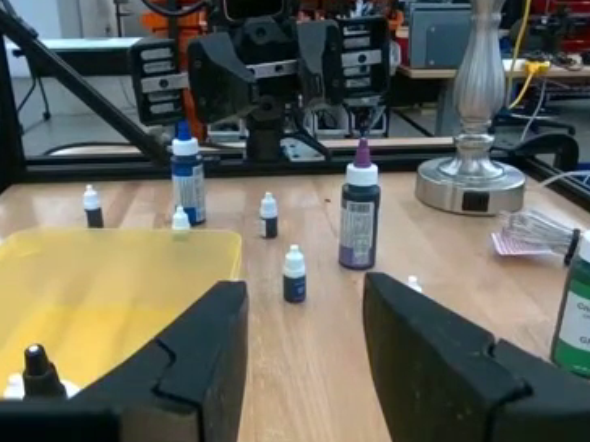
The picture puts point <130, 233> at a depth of 0.406 meters.
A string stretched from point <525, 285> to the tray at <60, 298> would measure 0.397 meters.
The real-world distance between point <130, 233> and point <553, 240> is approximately 0.385 meters.
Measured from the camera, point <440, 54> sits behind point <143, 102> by 1.855 meters.
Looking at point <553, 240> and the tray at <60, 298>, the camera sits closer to the tray at <60, 298>.
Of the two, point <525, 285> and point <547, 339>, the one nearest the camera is point <547, 339>.
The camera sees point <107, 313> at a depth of 0.415 meters.
